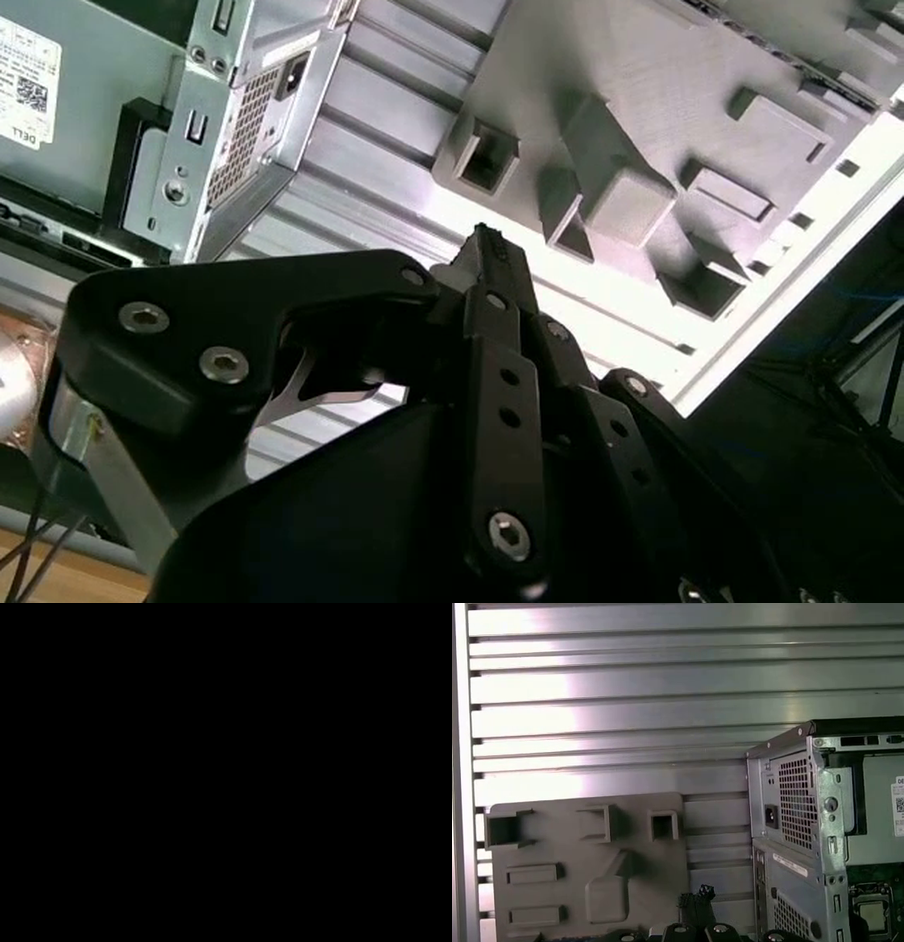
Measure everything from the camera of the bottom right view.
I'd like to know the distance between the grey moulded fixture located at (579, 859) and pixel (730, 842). The distance of the grey moulded fixture located at (579, 859) from pixel (730, 842) is about 17.4 cm.
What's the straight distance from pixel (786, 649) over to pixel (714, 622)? Pixel (786, 649) and pixel (714, 622) sit about 9.4 cm from each other.
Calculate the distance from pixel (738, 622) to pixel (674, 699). The direct distance between pixel (738, 622) and pixel (674, 699) works out to 12.4 cm.
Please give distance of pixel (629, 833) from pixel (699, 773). The Euclidean distance from pixel (629, 833) to pixel (699, 773) measures 10.6 cm.
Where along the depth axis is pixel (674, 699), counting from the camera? The camera sees pixel (674, 699) at a depth of 38.0 cm.
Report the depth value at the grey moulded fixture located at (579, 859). The distance from the camera to the grey moulded fixture located at (579, 859) is 35.5 cm.
